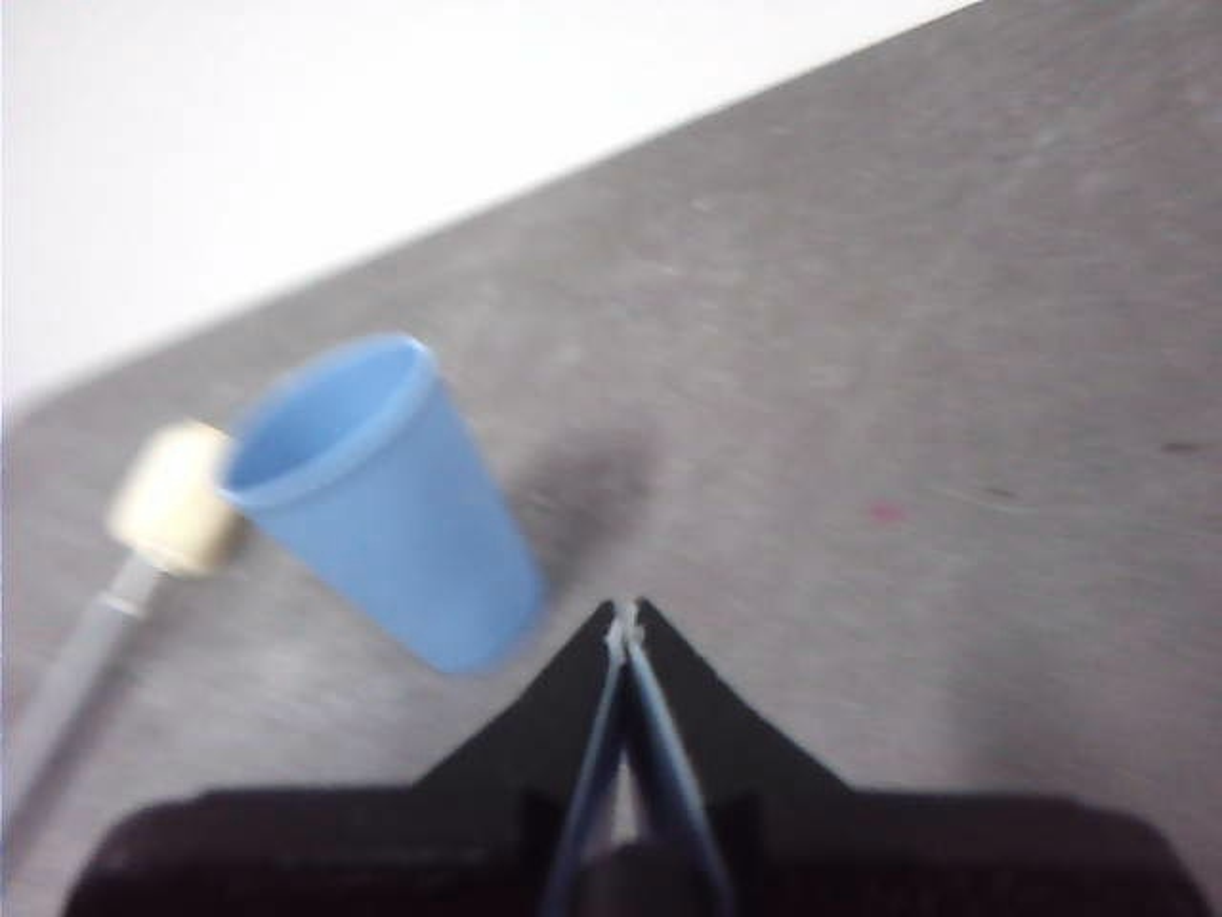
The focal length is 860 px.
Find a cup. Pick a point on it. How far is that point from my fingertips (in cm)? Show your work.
Where the fingertips would meet: pixel (625, 622), depth ≈ 13.4 cm
Cup: pixel (354, 467), depth ≈ 25.9 cm
Ahead = object depth - fingertip depth = 25.9 - 13.4 = 12.5 cm
Right of the fingertips ≈ -8.1 cm
Down from the fingertips ≈ -2.3 cm
Straight-line distance = √(ahead² + right² + down²) = √(12.5² + (-8.1)² + (-2.3)²) = 15.1 cm
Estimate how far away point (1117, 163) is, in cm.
40.1
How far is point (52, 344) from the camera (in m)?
0.91
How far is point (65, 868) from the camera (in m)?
0.34
